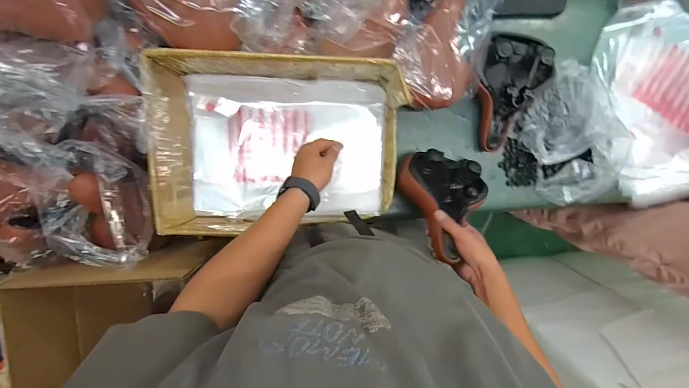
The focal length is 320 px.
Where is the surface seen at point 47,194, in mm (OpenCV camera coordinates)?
(-456, 1, 489)

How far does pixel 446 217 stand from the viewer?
23.58 inches

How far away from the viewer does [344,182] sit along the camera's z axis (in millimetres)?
696

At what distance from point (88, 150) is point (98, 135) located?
0.133 m

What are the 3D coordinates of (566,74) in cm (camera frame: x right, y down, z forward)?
(49.6, -26.6, 71.8)

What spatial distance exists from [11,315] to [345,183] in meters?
0.624

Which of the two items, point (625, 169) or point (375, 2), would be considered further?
point (625, 169)

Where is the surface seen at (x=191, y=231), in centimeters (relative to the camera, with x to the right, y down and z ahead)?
(-24.9, 6.1, 52.0)

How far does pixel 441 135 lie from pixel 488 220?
91.4 cm

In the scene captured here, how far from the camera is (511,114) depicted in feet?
2.333

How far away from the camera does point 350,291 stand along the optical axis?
0.296 metres

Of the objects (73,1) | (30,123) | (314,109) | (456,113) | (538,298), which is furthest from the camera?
(538,298)

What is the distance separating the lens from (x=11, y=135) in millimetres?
464

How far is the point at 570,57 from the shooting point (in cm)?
73.5

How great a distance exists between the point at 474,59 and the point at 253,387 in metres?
0.706

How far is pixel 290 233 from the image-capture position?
49.3 cm

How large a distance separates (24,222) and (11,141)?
129mm

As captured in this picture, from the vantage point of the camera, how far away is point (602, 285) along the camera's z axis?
1.213 metres

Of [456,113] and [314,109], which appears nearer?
[314,109]

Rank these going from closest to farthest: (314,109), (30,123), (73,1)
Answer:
(73,1)
(30,123)
(314,109)

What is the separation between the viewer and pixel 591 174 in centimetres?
75.0

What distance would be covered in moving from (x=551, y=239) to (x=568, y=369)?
731 mm
